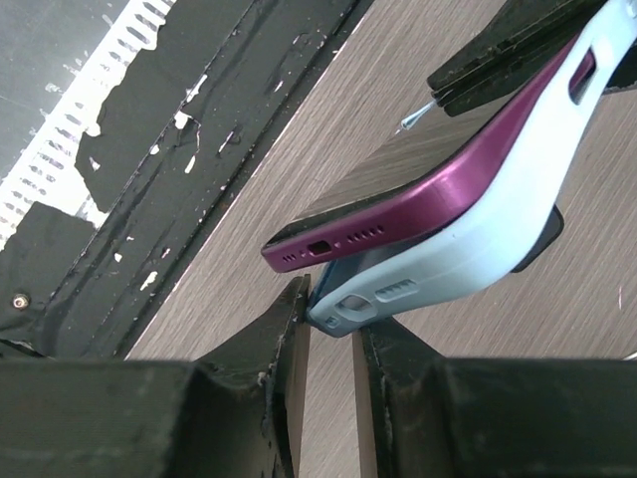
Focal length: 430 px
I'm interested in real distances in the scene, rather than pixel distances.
Query: Distance from the spot at (253, 414) to the spot at (13, 129)?
Result: 34.4 centimetres
Query: Between the spot at (274, 358) and the spot at (91, 163), what's closest to the camera?
Result: the spot at (274, 358)
Query: Nearer to camera: the spot at (545, 160), or the spot at (13, 129)?
Result: the spot at (545, 160)
Query: how far is the spot at (292, 159) from the spot at (274, 358) in real life
Result: 28.2 centimetres
Query: Find the distance between the spot at (428, 188) and the camera.
Result: 7.0 centimetres
Query: the depth at the spot at (292, 159)?
Result: 35.0 centimetres
Query: Quick one: depth of the spot at (253, 414)?
Result: 5.0 centimetres
